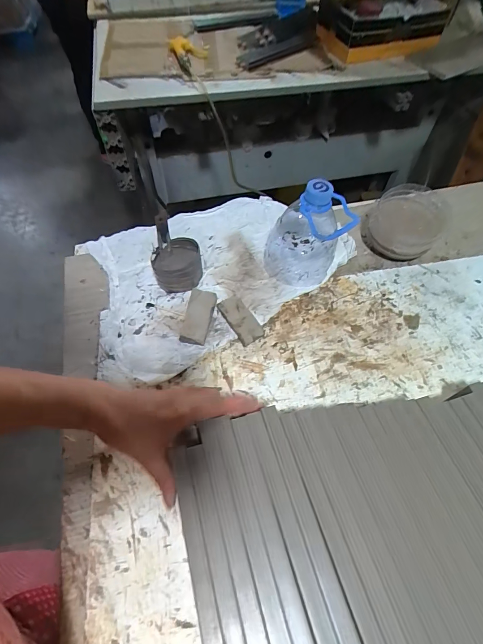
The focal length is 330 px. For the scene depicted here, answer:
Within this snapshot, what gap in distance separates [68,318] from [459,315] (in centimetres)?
53.0

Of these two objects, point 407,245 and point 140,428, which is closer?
point 140,428

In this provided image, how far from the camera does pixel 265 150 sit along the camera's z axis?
4.470 ft

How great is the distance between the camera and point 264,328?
43.7 centimetres

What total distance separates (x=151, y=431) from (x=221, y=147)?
1.391 meters

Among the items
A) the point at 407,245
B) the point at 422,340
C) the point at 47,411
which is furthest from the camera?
the point at 407,245

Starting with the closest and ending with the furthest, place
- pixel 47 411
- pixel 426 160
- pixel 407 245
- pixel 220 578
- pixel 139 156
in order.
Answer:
1. pixel 220 578
2. pixel 47 411
3. pixel 407 245
4. pixel 139 156
5. pixel 426 160

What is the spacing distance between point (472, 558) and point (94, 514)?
335mm

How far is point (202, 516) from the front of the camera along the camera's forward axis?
0.944 feet

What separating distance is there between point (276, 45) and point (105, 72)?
0.529 m

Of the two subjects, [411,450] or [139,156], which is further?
[139,156]

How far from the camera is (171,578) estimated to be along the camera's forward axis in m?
0.296

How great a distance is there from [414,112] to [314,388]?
1444 millimetres

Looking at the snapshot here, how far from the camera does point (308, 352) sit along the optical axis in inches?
16.61

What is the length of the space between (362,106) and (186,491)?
55.04 inches

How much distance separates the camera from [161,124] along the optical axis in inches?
66.20

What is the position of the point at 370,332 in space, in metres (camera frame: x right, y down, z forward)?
(0.169, 0.014, 0.437)

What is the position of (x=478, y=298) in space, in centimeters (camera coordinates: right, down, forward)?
(33.2, -3.2, 46.7)

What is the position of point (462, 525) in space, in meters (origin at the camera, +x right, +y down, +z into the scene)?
(0.190, 0.175, 0.287)

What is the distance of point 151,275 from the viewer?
19.23 inches

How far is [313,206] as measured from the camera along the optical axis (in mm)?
398

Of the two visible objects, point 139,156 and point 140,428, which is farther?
point 139,156

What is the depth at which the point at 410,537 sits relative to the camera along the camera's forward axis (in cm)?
28.2
